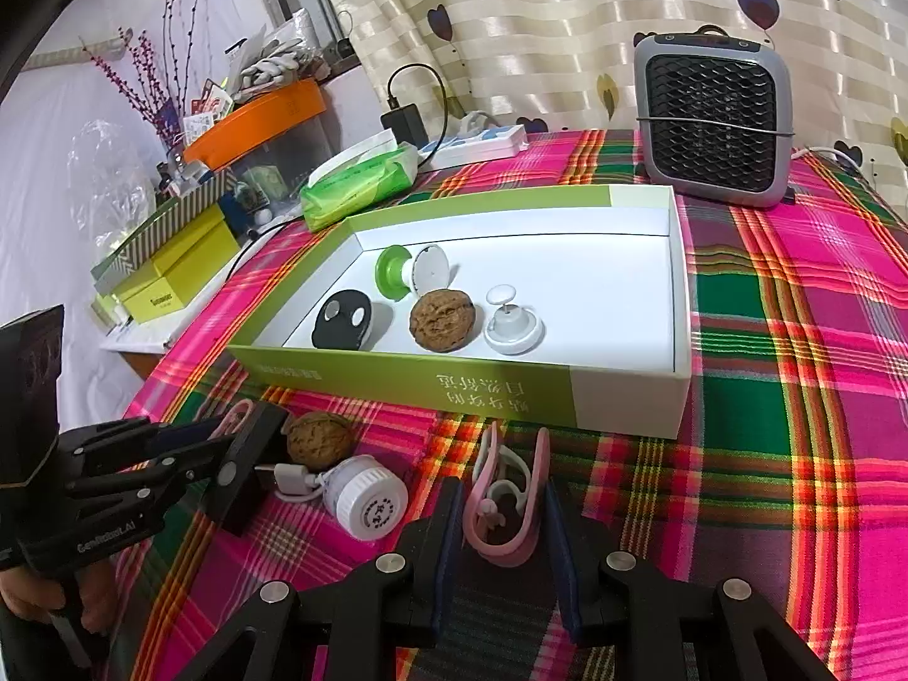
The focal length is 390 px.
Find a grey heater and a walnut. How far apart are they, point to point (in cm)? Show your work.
Grey heater: at (713, 96), depth ≈ 17.3 cm
Walnut: at (441, 322), depth ≈ 17.1 cm
Offset across the image ≈ 23.9 cm
Depth offset = 17.3 - 17.1 = 0.2 cm
Distance = sqrt(offset across the image^2 + depth offset^2) = sqrt(23.9^2 + 0.2^2) = 23.9 cm
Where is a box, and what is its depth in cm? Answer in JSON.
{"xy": [594, 258], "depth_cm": 20.9}
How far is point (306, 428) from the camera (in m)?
0.148
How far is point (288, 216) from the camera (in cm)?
52.1
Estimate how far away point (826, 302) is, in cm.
15.1
